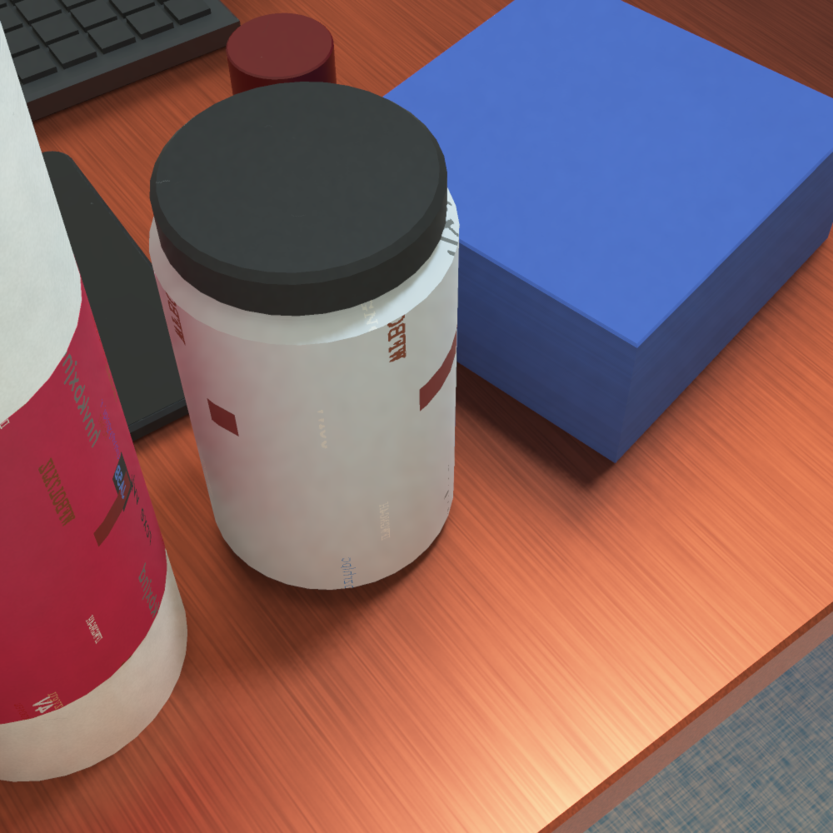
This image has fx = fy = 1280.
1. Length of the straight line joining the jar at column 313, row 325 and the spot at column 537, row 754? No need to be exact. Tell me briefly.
Looks like 0.15 metres.
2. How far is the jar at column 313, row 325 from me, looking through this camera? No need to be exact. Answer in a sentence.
It's about 0.32 metres away.
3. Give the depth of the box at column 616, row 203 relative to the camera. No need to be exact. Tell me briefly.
0.44 metres from the camera.
